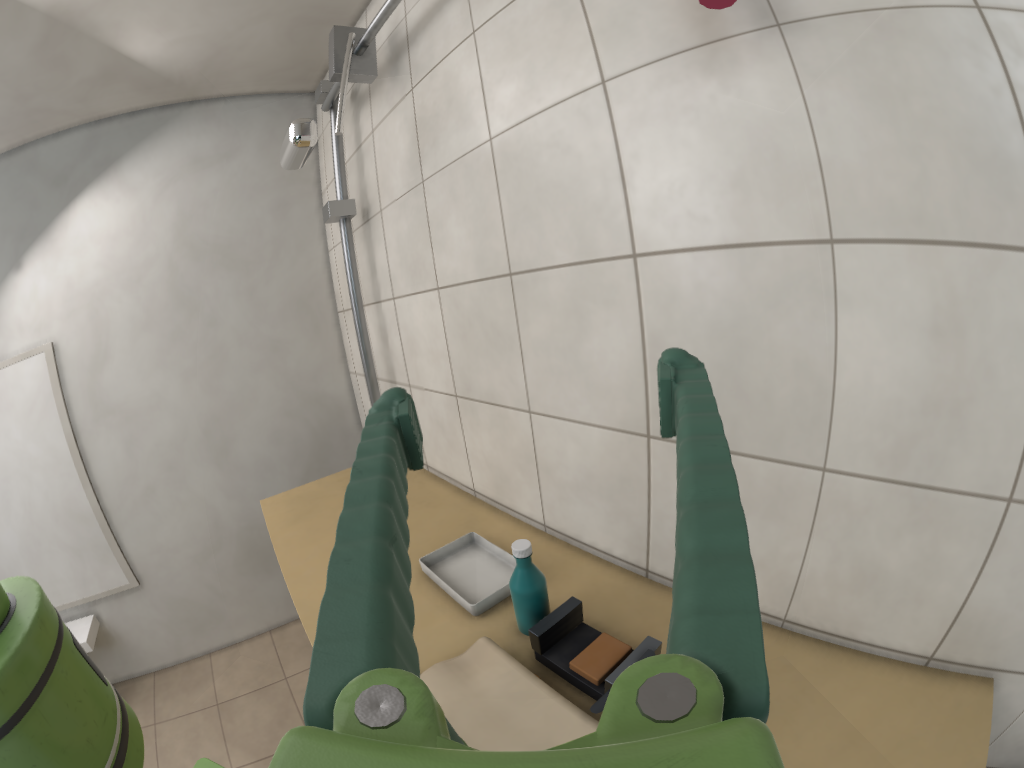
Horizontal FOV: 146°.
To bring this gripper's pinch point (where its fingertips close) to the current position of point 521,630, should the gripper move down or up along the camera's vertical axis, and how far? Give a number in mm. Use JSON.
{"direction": "down", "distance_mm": 436}

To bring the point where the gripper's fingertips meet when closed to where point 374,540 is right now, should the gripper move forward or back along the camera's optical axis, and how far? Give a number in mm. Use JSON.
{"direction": "back", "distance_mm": 131}

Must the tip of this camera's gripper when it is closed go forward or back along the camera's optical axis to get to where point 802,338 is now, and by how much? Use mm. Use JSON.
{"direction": "forward", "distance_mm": 184}

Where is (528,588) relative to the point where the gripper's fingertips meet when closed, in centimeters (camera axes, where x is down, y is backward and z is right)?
(32.5, -36.5, 1.3)

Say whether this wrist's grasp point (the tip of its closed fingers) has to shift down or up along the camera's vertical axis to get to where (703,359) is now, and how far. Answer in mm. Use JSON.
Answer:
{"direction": "up", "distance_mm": 45}

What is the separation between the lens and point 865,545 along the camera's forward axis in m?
0.38

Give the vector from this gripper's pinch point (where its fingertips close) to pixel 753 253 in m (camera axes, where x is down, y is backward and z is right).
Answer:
(-0.179, -0.205, 0.300)

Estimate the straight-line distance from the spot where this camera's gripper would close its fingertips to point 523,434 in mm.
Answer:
693

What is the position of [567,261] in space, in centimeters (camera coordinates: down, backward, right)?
(-21.7, -68.6, 9.8)

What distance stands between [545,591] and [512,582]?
5.9 centimetres

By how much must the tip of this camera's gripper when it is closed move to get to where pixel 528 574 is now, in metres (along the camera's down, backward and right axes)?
(0.301, -0.370, 0.013)

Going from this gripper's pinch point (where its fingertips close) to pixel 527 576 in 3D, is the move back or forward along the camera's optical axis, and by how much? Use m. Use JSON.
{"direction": "forward", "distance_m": 0.369}

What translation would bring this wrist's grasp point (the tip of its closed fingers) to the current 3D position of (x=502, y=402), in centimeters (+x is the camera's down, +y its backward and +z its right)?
(3.4, -71.4, -3.7)

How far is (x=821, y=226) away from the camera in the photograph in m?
0.36

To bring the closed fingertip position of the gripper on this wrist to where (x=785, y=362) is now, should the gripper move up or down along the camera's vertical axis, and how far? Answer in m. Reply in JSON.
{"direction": "up", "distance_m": 0.038}

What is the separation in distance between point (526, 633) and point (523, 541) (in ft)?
0.64

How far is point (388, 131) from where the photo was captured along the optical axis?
3.425 ft

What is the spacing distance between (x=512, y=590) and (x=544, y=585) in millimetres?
54

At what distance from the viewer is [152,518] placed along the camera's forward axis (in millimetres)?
1236

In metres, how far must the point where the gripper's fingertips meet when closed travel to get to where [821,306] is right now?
0.41
